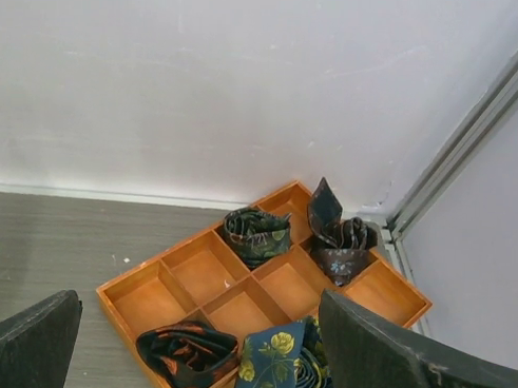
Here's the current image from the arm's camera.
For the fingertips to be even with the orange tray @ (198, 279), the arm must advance 0.25 m.
